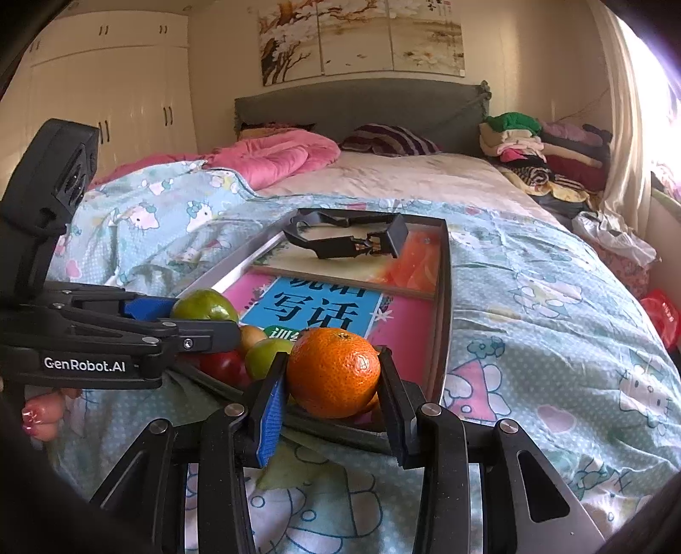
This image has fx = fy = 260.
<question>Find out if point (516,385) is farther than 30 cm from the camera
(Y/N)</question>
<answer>N.</answer>
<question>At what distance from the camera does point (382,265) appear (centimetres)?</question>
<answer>Around 27.1 cm.</answer>
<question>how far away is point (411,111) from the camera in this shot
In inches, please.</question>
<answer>Its depth is about 62.0 in.</answer>
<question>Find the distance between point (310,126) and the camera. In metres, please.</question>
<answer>About 1.840 m from the camera.</answer>
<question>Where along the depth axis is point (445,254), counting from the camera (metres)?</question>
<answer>0.260 m, roughly.</answer>
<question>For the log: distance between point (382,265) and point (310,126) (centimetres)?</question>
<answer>Best guess: 207.0 cm.</answer>
